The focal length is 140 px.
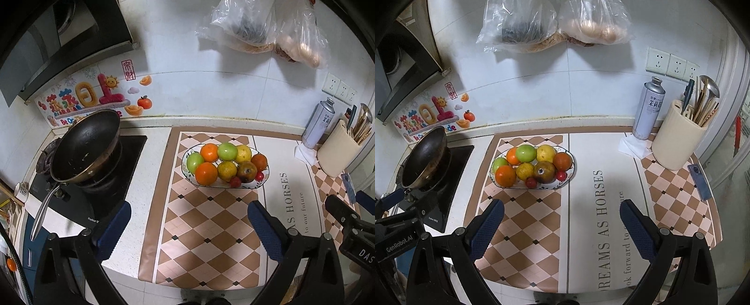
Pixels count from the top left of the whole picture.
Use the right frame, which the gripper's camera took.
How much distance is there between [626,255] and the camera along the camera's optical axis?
275 millimetres

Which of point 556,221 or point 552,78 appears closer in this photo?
point 556,221

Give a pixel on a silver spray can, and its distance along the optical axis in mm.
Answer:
[649, 109], 395 mm

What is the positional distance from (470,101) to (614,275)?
74.3cm

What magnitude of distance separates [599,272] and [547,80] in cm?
56.8

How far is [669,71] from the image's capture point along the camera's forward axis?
332 millimetres

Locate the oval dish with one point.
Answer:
[571, 172]

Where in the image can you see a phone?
[700, 182]

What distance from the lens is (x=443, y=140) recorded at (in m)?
0.388

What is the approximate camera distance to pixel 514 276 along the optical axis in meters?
0.262

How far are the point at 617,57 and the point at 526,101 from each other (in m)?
0.353

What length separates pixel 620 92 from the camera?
0.444 metres

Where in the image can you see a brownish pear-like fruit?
[544, 171]

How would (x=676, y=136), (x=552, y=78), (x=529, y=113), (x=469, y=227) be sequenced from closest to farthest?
(x=469, y=227)
(x=676, y=136)
(x=552, y=78)
(x=529, y=113)

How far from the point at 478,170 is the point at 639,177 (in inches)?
22.21

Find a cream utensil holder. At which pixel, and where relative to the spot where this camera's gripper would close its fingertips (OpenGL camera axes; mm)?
(677, 143), offset (347, 84, -200)

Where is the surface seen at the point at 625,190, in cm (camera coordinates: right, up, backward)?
(18.6, -8.9, -38.7)

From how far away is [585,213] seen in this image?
360mm

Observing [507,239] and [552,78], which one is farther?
[552,78]

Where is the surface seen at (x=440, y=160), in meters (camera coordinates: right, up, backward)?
(-0.436, -0.005, -0.387)

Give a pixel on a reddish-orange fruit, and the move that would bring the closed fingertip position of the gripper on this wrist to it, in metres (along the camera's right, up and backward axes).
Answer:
[563, 161], offset (0.002, 0.030, -0.270)

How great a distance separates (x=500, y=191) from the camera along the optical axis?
420 millimetres

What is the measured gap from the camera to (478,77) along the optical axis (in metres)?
0.387
